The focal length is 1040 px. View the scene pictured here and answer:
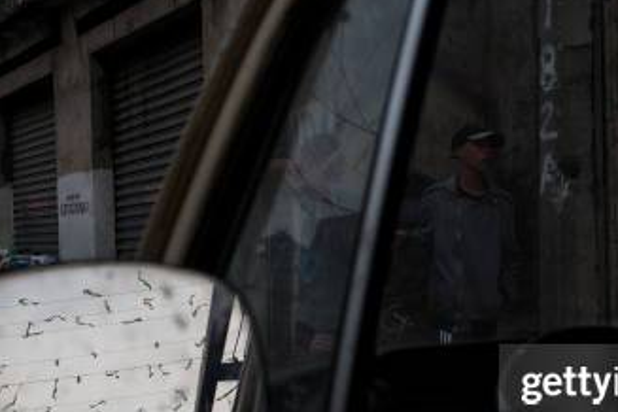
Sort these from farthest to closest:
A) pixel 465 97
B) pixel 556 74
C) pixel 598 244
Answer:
pixel 598 244, pixel 556 74, pixel 465 97

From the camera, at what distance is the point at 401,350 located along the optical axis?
126cm

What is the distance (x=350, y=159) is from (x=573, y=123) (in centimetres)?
178

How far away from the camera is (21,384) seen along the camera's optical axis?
3.51ft

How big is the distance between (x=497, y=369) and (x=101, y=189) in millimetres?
11112

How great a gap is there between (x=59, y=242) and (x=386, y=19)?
43.5ft

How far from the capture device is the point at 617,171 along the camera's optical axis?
2.98 meters

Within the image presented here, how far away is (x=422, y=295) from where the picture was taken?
1269 mm

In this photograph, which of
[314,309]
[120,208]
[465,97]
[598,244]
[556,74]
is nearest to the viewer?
[314,309]

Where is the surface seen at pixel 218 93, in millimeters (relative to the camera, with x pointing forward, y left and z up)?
(1183, 101, 125)

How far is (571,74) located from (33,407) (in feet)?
5.16

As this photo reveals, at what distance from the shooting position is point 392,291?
1.12 metres

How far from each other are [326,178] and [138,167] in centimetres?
1082

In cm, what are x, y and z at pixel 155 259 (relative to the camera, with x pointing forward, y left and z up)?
(122, 18, -6)

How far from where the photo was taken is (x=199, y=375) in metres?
1.07

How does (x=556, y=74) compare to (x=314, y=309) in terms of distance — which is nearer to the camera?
(x=314, y=309)

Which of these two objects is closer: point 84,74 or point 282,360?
point 282,360

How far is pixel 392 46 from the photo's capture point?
1.01 meters

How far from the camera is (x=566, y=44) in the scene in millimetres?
2064

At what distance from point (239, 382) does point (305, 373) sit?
91 millimetres

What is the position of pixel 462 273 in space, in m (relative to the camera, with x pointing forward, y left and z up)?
(1.38, -0.21, -0.09)

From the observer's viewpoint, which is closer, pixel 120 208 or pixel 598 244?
pixel 598 244

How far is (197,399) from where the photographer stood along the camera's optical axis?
1067mm
